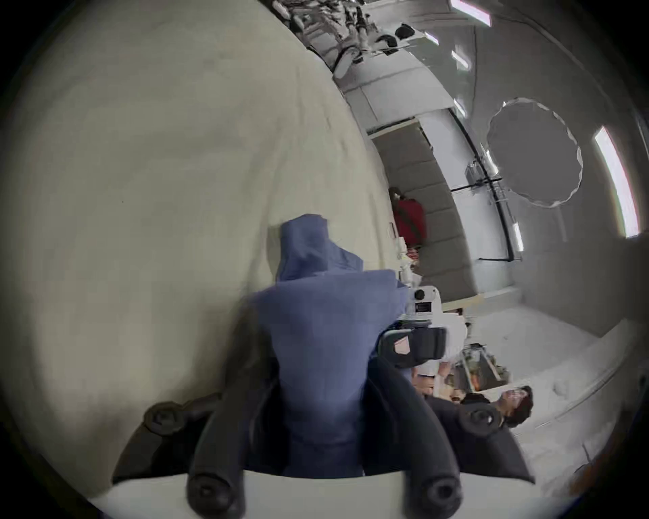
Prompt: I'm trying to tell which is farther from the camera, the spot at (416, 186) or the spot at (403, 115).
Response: The spot at (403, 115)

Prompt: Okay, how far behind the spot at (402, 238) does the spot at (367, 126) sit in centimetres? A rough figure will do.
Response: 148 centimeters

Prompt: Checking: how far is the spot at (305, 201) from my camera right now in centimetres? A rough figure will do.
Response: 16 centimeters

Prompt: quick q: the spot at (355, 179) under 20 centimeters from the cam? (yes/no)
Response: No

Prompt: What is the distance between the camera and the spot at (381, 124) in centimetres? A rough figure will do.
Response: 220 centimeters

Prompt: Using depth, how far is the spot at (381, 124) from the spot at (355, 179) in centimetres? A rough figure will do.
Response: 267 centimeters

